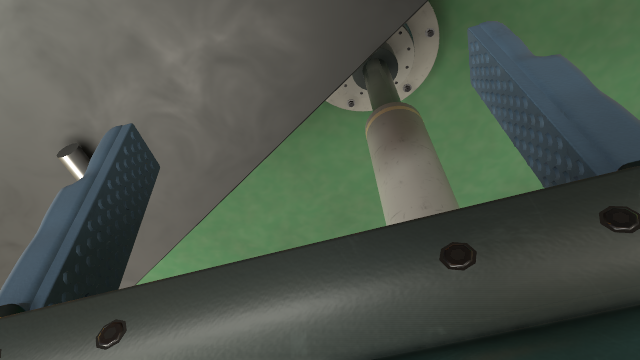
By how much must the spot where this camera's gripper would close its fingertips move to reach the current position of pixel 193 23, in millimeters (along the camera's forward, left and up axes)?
(182, 87, 90)

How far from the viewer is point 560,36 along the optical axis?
49.61 inches

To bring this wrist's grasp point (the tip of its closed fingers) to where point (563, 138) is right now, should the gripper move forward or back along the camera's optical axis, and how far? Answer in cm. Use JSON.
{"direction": "back", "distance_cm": 6.0}

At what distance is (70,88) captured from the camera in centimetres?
36.1

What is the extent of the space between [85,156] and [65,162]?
16 mm

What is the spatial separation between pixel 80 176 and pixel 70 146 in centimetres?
2.7

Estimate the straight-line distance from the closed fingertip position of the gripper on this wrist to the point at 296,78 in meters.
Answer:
0.222

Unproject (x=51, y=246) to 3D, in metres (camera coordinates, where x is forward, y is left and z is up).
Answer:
(0.107, 0.064, -0.016)

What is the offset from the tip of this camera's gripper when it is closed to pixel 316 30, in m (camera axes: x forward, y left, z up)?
(0.190, -0.004, 0.087)

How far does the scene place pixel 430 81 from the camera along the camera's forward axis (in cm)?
132.9

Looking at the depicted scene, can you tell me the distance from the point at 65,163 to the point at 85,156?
1.6cm

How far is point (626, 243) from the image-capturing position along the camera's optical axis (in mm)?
55

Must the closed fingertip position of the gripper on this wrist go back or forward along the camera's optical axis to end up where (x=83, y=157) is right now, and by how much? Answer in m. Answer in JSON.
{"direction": "forward", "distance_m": 0.238}

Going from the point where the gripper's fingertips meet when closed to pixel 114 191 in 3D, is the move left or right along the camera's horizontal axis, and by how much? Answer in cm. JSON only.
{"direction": "left", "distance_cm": 5.3}

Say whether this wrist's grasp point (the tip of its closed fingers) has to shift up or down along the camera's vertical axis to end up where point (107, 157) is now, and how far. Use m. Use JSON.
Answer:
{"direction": "down", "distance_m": 0.019}

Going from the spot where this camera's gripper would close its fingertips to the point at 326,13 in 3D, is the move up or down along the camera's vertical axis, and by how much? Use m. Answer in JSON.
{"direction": "up", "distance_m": 0.097}

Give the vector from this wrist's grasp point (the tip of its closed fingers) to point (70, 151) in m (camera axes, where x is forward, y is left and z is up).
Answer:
(0.232, 0.205, -0.002)

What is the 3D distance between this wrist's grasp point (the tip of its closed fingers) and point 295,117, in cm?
23.9

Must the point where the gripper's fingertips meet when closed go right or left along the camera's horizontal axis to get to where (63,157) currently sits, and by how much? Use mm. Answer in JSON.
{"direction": "left", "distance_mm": 209}

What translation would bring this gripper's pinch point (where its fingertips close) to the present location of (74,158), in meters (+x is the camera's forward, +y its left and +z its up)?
(0.232, 0.202, -0.008)
